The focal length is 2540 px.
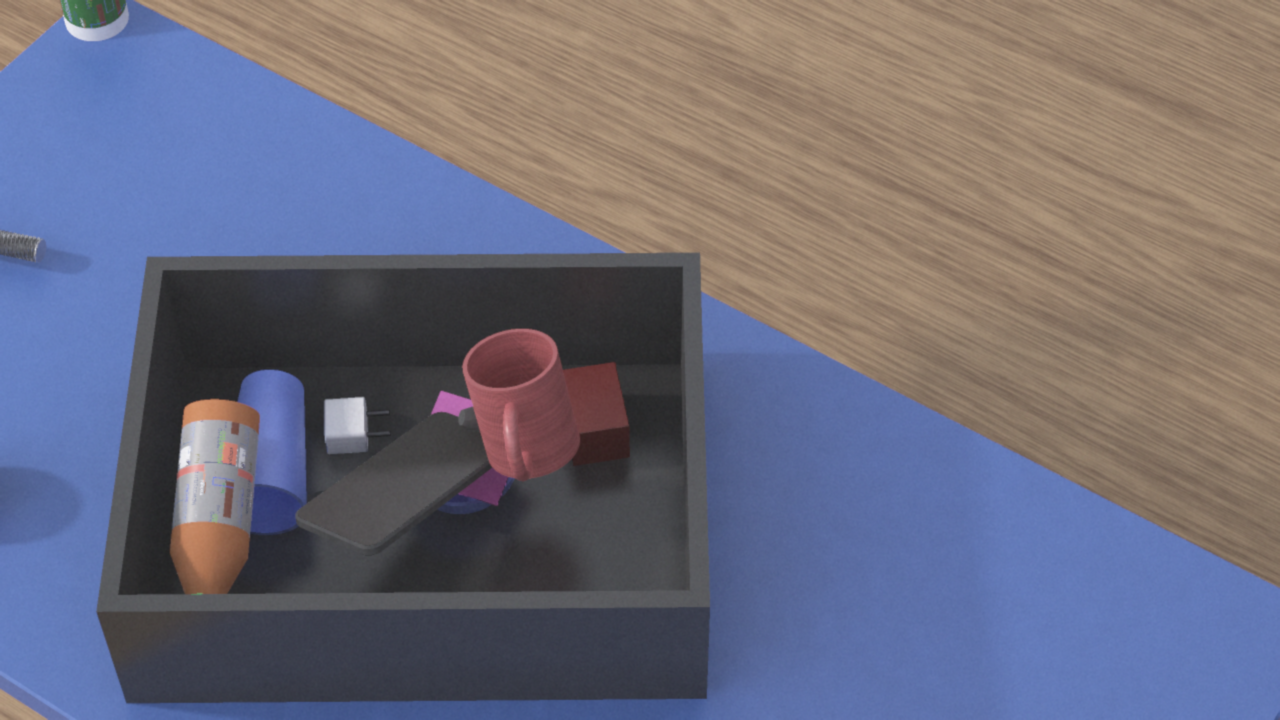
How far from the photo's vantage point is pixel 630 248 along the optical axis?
113.37 inches

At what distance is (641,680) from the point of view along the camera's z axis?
5.677 feet

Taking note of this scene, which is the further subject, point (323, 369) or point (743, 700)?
point (323, 369)

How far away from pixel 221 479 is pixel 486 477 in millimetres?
194

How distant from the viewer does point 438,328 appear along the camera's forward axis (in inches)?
74.22

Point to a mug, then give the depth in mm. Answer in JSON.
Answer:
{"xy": [521, 403], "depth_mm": 1708}

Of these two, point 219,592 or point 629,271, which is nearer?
point 219,592

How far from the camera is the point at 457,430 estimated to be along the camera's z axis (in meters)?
1.805

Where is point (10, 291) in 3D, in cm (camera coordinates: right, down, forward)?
(-48.8, -5.3, 197.1)

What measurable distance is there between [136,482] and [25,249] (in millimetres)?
321

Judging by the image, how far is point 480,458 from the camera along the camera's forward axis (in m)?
1.774

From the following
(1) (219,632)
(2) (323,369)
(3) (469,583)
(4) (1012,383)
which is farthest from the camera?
(4) (1012,383)

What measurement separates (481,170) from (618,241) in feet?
0.632

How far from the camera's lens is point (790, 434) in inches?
74.27

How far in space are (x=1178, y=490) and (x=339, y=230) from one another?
42.28 inches

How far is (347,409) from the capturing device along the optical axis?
1.867m

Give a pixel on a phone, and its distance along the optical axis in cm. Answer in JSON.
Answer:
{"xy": [398, 486], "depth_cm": 175.1}

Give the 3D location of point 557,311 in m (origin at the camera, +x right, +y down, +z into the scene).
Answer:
(-0.061, -0.036, 1.870)

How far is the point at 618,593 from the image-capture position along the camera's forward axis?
1662mm
